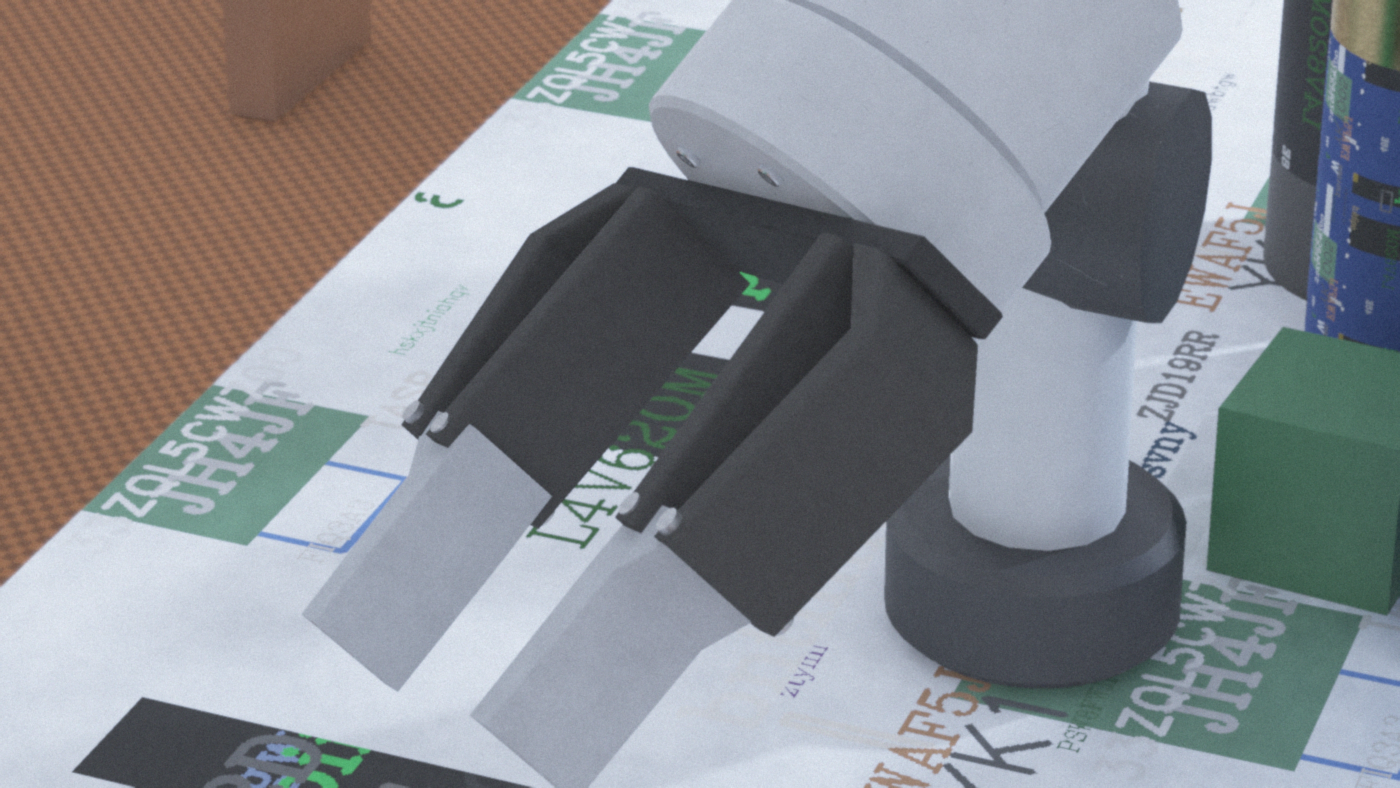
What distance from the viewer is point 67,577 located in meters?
1.073

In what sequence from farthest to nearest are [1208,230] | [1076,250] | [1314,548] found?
[1208,230] → [1314,548] → [1076,250]

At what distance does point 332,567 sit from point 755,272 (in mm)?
372

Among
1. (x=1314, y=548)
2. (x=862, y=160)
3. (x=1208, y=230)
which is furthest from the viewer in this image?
(x=1208, y=230)

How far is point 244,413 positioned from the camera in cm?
115.3

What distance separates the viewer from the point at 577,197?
50.40 inches

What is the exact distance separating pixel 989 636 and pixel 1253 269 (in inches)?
10.36

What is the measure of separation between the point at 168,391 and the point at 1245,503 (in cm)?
206.7

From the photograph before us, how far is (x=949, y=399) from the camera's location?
0.641m

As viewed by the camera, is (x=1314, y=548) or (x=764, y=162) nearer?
(x=764, y=162)

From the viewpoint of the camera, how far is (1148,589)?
1.018 metres

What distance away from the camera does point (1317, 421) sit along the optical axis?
1.043 metres

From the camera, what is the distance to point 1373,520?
1.044m

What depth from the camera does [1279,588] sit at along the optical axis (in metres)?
1.067

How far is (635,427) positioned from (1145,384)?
156mm

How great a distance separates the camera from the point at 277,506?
1.106 m

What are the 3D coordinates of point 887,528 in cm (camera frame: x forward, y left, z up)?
(103.9, -5.0, -3.6)

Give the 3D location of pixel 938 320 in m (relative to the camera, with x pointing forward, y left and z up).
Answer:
(0.652, -0.040, 0.012)

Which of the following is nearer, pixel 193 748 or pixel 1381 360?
pixel 193 748

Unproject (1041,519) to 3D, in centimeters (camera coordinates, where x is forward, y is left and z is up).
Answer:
(101.4, -8.9, -3.3)

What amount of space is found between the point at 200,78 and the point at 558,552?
2.536 m

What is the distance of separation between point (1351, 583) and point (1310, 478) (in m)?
0.033

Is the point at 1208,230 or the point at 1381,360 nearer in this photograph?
the point at 1381,360
